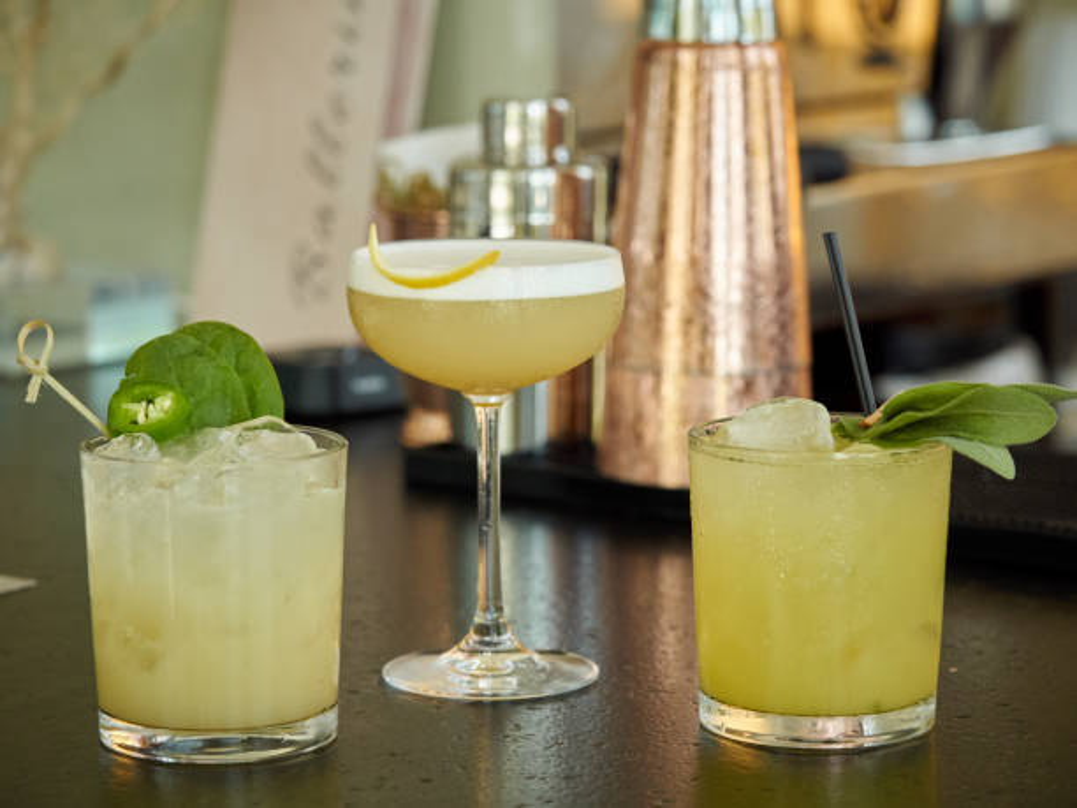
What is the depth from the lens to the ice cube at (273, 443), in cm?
82.1
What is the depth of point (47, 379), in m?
0.827
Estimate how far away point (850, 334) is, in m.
0.902
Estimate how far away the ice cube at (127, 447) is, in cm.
81.2
